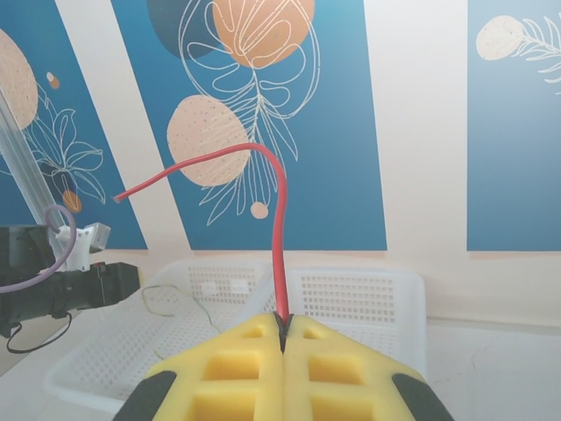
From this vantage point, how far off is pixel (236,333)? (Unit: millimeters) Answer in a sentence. The camera sees pixel (236,333) at a depth of 79 millimetres.
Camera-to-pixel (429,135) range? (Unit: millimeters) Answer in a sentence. In camera coordinates, pixel (429,135) has a depth of 500 millimetres.
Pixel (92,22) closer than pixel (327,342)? no
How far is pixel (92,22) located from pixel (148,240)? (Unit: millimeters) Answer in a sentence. As the crow flies, pixel (92,22) to pixel (148,240) is 450 millimetres.
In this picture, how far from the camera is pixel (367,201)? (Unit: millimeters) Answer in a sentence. The distance from the camera to pixel (367,201) is 575 millimetres.
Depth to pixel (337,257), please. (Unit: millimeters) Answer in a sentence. The distance between the lens and pixel (337,257) is 641 millimetres.
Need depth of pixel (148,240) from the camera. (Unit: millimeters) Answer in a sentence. The distance from the camera to pixel (148,240) comes out to 799 millimetres.
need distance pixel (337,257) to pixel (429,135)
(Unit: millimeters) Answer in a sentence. Going straight from pixel (337,257) to pixel (429,135) covers 265 millimetres.
